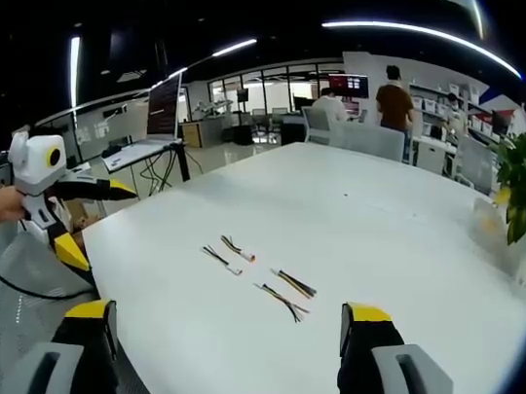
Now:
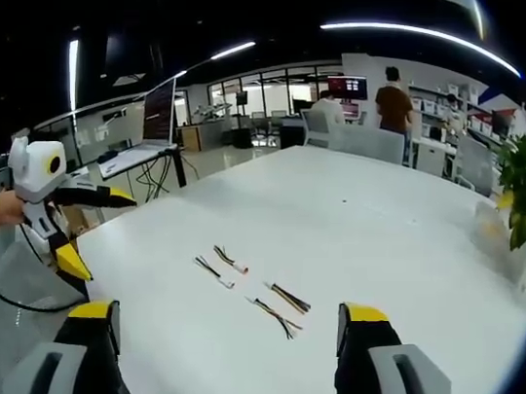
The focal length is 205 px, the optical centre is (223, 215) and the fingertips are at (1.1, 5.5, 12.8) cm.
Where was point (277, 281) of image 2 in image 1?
[283, 269]
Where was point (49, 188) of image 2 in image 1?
[48, 181]
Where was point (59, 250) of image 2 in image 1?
[58, 240]
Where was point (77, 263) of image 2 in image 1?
[77, 253]
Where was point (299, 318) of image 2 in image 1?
[306, 302]
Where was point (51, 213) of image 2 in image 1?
[51, 206]
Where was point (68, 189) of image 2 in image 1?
[68, 182]
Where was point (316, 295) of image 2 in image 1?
[321, 283]
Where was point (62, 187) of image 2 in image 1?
[62, 180]
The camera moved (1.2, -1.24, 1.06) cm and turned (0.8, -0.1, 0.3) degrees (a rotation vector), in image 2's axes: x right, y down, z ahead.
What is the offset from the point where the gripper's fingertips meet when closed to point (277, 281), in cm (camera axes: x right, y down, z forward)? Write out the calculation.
Same point in image 1: (283, 269)
Lens distortion: small
Corrected for the turn = (283, 269) rotated by (-0.8, 0.1, -0.3) degrees = (284, 272)
Parallax in y = 272 - 281 = -9 px, too small to triangulate
Estimated depth ~ 29.7 cm
Right of the camera ~ 8.4 cm
Down from the camera ~ 10.4 cm
Offset = (right, down, depth) - fingertips = (8.4, 10.4, 29.7) - (1.1, 5.5, 12.8) = (7.3, 4.9, 16.9) cm
Is that point where the fingertips would close? no
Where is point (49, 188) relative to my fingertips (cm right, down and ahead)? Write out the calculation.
Same point in image 1: (48, 181)
Lens distortion: too large to triangulate
Estimated depth ~ 18.5 cm
Right of the camera ~ -21.7 cm
Down from the camera ~ -3.3 cm
Offset = (right, down, depth) - fingertips = (-21.7, -3.3, 18.5) - (1.1, 5.5, 12.8) = (-22.8, -8.8, 5.7) cm
Is that point where the fingertips would close? no
